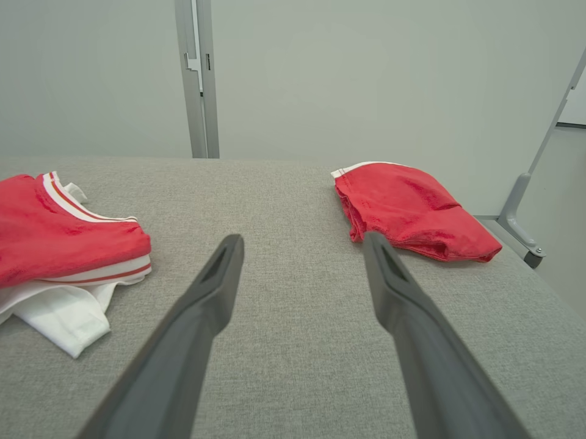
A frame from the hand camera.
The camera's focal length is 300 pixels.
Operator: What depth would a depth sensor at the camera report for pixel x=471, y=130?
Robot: The depth of pixel x=471, y=130 is 33.7 inches.
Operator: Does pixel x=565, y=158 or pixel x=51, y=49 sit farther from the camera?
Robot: Of pixel x=565, y=158 and pixel x=51, y=49, the more remote from the camera is pixel x=565, y=158.
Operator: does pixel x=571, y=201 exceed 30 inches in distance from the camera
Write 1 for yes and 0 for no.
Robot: 1
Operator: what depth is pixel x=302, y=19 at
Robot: The estimated depth of pixel x=302, y=19 from the camera is 27.0 inches.
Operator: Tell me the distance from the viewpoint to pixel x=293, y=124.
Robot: The scene depth at pixel x=293, y=124 is 32.1 inches.
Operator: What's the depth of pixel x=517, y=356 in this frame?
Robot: The estimated depth of pixel x=517, y=356 from the camera is 9.2 inches.
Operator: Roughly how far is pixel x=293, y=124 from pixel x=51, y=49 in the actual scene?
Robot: Pixel x=51, y=49 lies at a distance from pixel x=293, y=124 of about 23.1 inches.
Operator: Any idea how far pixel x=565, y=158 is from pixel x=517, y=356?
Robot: The distance from pixel x=565, y=158 to pixel x=517, y=356 is 120.9 inches.
